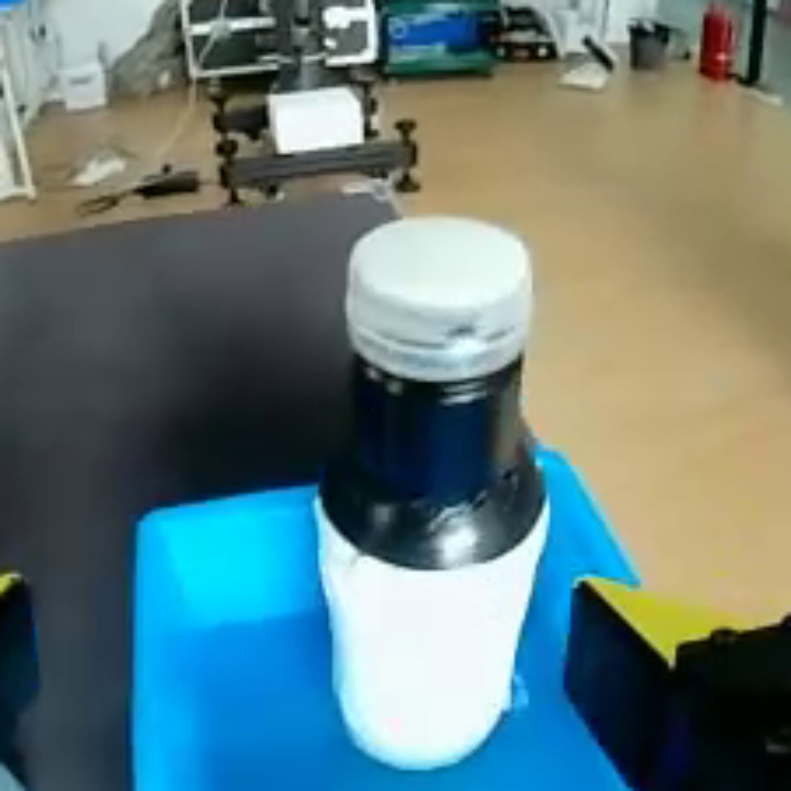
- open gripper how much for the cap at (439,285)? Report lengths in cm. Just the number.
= 3.8
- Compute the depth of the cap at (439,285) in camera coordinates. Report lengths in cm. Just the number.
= 14.8
